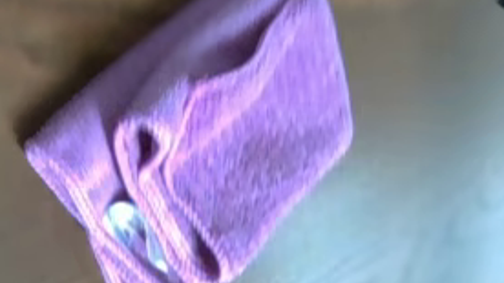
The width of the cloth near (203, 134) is 3.6 in.
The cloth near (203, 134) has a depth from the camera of 8.8 in.
